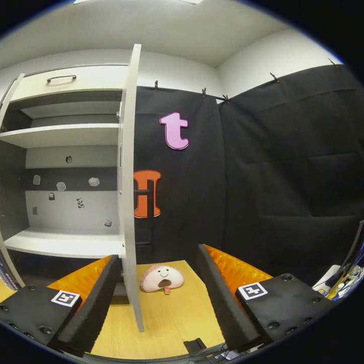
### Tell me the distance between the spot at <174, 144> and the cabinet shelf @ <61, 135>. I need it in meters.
0.436 m.

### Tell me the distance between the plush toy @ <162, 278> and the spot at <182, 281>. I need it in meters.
0.073 m.

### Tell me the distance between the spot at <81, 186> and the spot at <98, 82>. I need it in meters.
0.343 m.

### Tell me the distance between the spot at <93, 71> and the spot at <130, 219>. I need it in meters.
0.378 m.

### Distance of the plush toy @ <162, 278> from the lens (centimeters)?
38.9 cm.

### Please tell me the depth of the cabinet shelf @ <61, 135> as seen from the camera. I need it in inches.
11.0 in.

